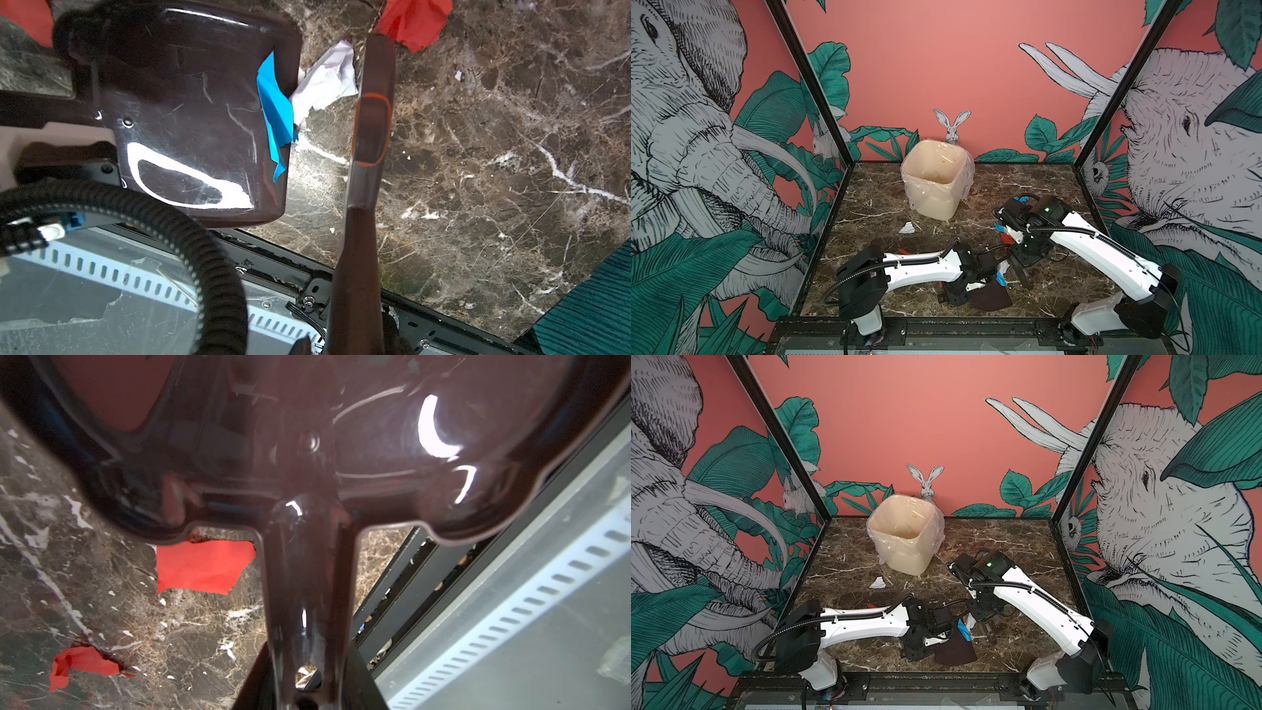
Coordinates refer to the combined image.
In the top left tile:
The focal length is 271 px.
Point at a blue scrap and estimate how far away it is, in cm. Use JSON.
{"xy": [275, 111], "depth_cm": 23.4}
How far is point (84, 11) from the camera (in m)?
0.167
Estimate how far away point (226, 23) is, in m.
0.206
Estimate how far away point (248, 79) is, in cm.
22.3
